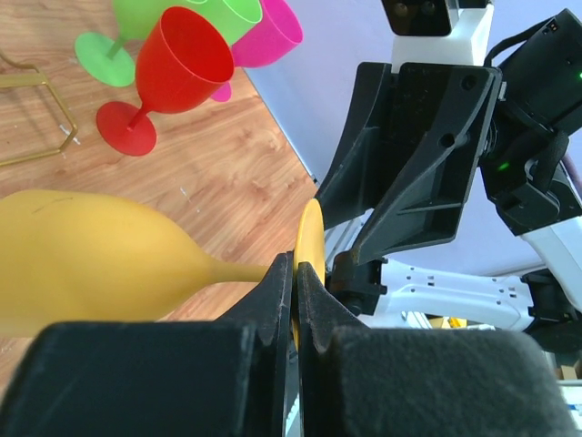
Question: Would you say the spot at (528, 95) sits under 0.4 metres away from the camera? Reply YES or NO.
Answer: YES.

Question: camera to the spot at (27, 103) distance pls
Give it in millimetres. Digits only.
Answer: 362

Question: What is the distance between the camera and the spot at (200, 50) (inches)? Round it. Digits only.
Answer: 15

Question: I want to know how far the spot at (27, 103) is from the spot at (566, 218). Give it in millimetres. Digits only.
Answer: 528

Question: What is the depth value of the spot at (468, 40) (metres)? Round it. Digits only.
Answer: 0.20

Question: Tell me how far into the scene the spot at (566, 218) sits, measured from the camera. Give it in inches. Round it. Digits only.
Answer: 12

